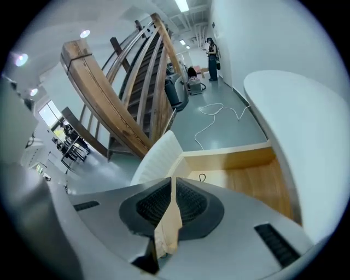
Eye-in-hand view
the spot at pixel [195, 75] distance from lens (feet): 8
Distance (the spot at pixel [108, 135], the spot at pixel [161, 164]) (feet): 6
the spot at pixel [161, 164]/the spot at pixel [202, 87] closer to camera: spot at pixel [161, 164]
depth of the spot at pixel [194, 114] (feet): 5
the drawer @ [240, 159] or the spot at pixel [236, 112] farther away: spot at pixel [236, 112]
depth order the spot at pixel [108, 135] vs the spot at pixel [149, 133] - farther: spot at pixel [108, 135]
